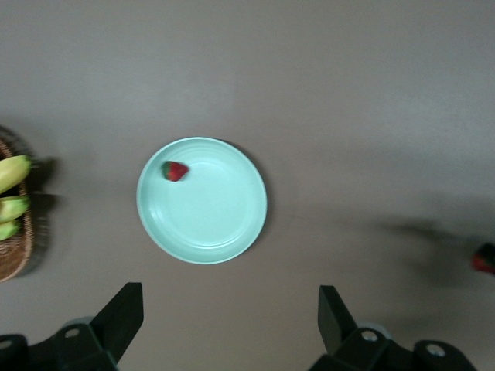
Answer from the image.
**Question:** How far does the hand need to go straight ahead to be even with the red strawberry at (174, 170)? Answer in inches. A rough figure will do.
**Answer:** 11

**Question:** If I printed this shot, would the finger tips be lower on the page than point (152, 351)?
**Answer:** no

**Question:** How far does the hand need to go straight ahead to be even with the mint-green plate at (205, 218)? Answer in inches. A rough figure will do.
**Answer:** 12

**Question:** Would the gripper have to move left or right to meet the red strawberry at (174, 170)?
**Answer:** left

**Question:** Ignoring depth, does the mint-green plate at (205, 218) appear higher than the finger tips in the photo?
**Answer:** yes

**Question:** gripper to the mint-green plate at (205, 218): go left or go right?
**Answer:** left

